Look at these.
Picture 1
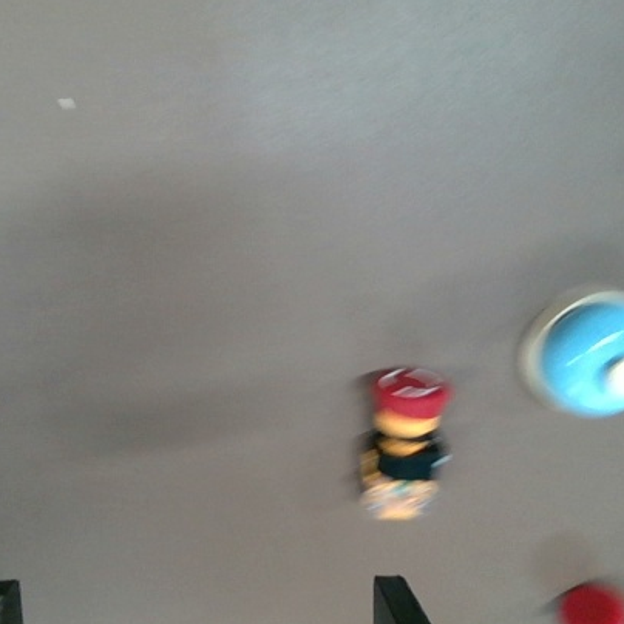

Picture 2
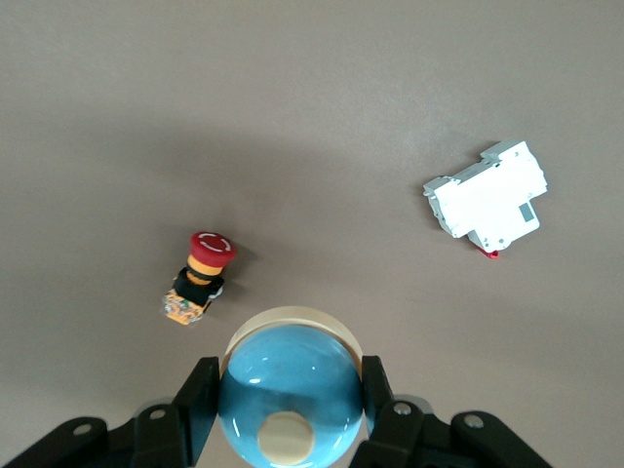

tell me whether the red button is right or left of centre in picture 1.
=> right
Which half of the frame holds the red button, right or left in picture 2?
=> left
